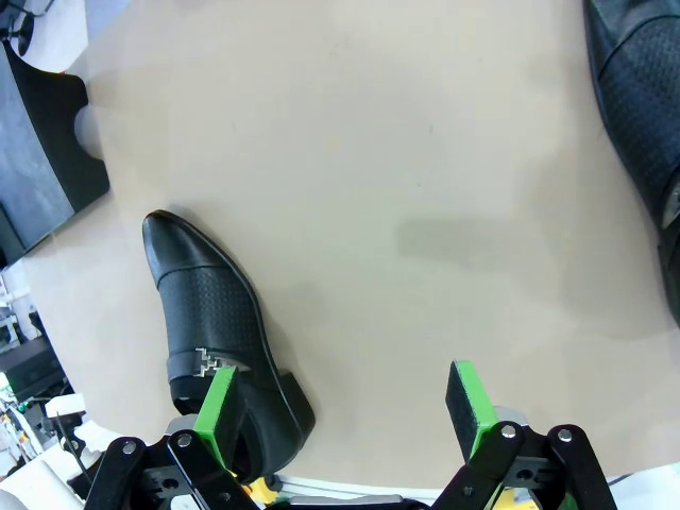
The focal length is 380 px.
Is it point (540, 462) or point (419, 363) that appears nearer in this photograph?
point (540, 462)

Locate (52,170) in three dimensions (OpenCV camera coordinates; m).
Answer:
(-0.315, -0.102, 0.330)

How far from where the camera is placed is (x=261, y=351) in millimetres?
327

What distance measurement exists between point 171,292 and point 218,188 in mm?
104

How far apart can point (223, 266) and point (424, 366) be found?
194 millimetres

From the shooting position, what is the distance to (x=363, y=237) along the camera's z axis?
0.29 metres

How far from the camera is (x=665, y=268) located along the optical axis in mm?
195

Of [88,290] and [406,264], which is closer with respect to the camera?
[406,264]

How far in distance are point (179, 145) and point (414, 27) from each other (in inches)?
9.40

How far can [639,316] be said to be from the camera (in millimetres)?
220

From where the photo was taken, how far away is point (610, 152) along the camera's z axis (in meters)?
0.20

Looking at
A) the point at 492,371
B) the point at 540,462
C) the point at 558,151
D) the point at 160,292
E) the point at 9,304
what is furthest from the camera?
the point at 9,304

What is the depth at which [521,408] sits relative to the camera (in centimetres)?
28.0

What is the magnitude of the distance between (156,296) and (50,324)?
1.420ft

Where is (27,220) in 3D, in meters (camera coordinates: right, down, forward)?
(-0.434, -0.060, 0.405)

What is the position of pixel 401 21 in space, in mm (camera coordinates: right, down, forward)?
(42, -167, 228)

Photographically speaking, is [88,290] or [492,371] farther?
[88,290]

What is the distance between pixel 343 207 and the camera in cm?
29.0

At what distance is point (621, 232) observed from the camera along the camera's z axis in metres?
0.21

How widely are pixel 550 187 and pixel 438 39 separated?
0.407 feet

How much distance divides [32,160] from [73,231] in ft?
0.51

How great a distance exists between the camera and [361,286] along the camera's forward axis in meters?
0.30

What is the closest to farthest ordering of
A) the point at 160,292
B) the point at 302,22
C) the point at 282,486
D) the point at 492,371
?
the point at 302,22 < the point at 492,371 < the point at 160,292 < the point at 282,486
